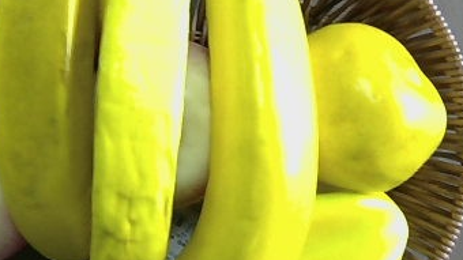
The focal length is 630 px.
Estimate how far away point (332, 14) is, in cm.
32.7
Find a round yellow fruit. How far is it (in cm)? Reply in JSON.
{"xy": [381, 116], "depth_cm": 25.9}
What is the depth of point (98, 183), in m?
0.240
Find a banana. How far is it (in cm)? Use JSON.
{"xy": [42, 45], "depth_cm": 25.1}
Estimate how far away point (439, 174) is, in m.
0.300
